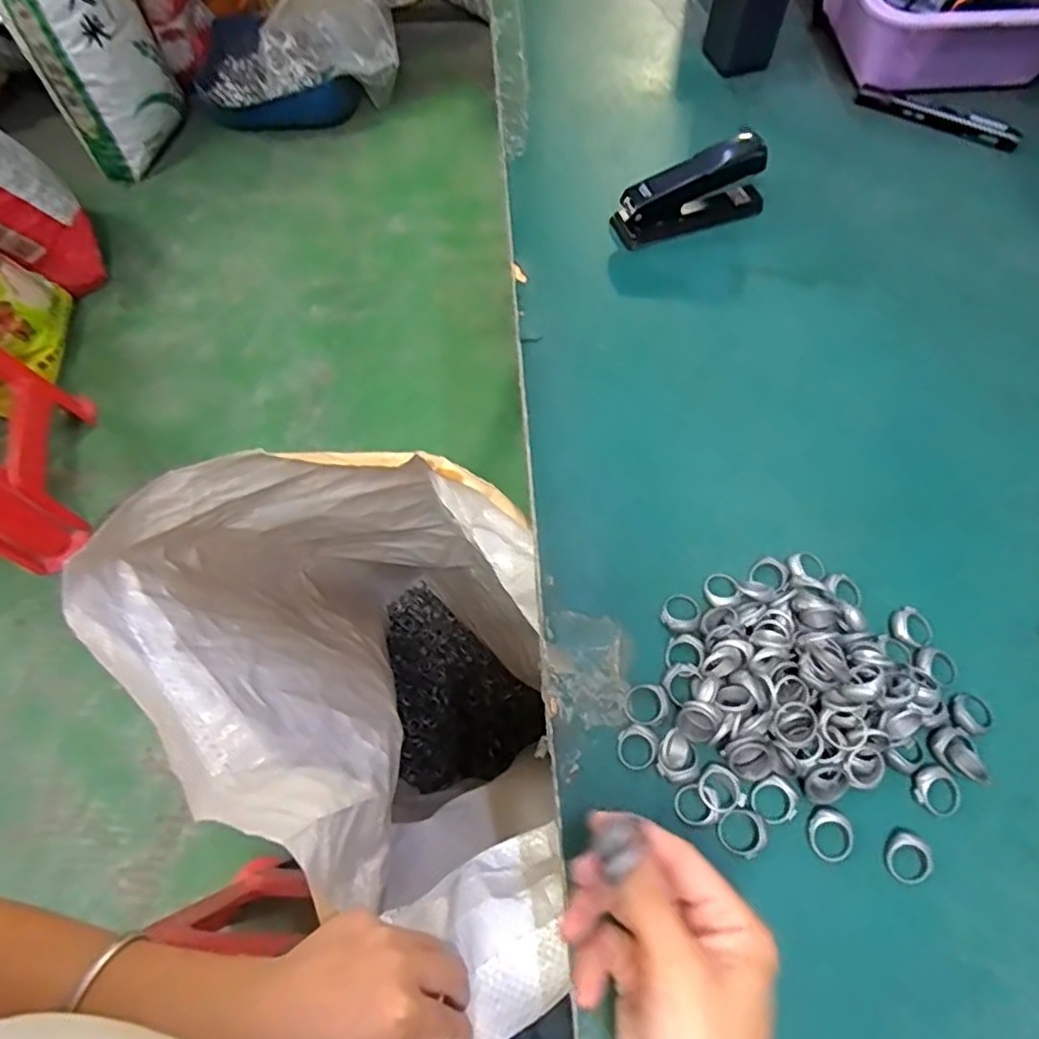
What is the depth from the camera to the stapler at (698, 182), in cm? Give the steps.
Opposite edges: (611, 227), (768, 154)
Physical size across the view ≈ 14.1 cm
Apparent size = √((768 − 611)² + (227 − 154)²) = 173 px
Focal length ≈ 640 px
Depth = focal length × physical size ÷ apparent size = 640 × 14.1 ÷ 173 = 52.2 cm
